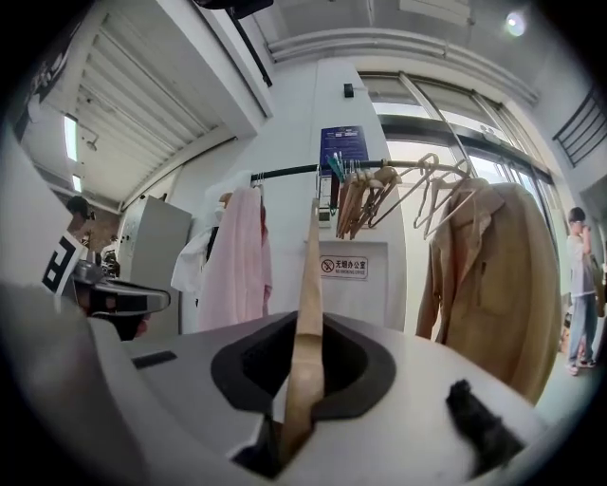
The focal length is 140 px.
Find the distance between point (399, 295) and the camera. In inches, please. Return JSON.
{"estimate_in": 22.6}

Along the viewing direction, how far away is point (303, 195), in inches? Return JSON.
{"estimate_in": 33.0}

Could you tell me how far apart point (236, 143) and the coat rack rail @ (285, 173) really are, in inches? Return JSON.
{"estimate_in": 50.1}

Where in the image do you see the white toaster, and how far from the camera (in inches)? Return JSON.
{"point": null, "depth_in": null}

